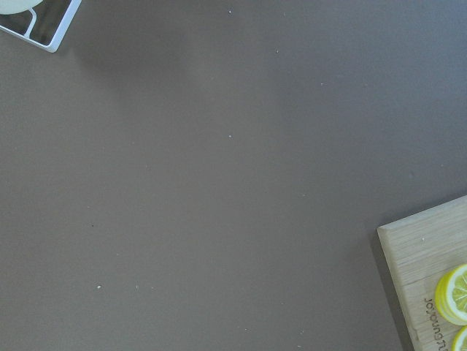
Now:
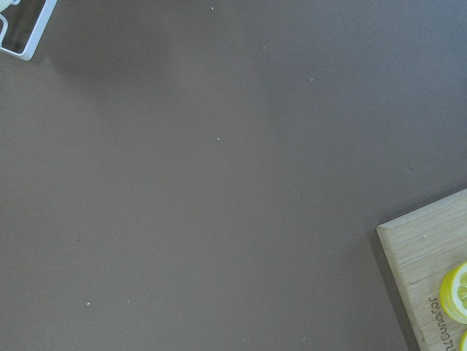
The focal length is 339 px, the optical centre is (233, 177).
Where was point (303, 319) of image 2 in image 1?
[302, 312]
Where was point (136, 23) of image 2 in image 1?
[157, 22]
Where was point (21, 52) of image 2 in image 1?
[47, 44]
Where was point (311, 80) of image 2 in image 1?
[321, 84]
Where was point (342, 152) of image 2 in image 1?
[347, 155]
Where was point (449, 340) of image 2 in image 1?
[442, 340]
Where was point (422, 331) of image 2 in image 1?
[416, 330]
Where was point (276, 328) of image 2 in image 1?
[276, 320]
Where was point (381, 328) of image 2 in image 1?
[378, 326]
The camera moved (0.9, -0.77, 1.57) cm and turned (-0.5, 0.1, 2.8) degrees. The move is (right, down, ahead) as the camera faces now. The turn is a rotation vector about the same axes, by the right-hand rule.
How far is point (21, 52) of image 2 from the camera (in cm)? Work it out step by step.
In image 1: (47, 44)
Lens distortion: small
Without the rotation = (47, 44) rotated by (0.5, -0.1, -2.8) degrees = (39, 50)
Disparity in x = 39 - 21 = 18 px
Pixels from centre = 39 - 233 = -194 px
Depth = (focal length × move right - pixels from centre × move ahead) / disparity = (339 × 0.9 - (-194) × 1.57) / 18 = (305.1 - (-304.58)) / 18 = 609.68 / 18 = 33.9 cm
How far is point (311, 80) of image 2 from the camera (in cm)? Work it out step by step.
In image 1: (321, 84)
Lens distortion: small
Without the rotation = (321, 84) rotated by (0.5, -0.1, -2.8) degrees = (316, 77)
Disparity in x = 316 - 311 = 5 px, too small to triangulate
Depth by eye ≈ 36.0 cm
